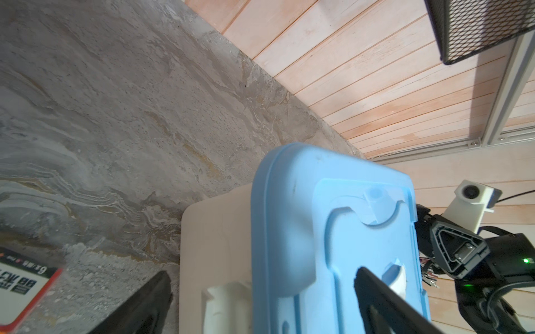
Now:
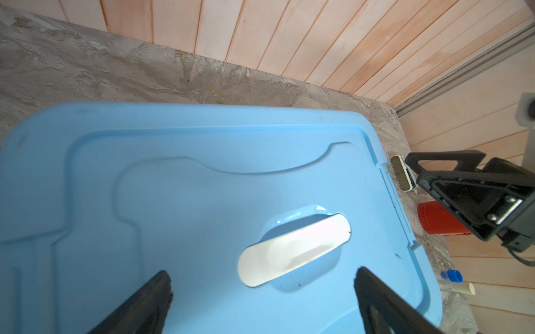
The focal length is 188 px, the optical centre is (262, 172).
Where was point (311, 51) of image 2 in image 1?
[341, 99]
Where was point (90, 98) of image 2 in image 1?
[160, 73]
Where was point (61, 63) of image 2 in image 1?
[135, 18]
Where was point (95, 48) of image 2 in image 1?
[171, 15]
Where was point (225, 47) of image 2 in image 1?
[282, 68]
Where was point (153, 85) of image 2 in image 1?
[217, 80]
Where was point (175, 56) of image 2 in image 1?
[238, 56]
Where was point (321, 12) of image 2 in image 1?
[366, 77]
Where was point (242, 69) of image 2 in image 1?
[284, 91]
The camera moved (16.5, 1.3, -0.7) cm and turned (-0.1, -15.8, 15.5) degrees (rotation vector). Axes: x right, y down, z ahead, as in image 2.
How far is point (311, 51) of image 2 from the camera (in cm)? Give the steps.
Same point in image 1: (341, 99)
Lens distortion: small, but non-square pixels can throw off triangulation
Estimated depth: about 43.2 cm
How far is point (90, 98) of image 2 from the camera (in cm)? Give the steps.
Same point in image 1: (160, 73)
Lens distortion: small, but non-square pixels can throw off triangulation
Estimated depth: about 27.6 cm
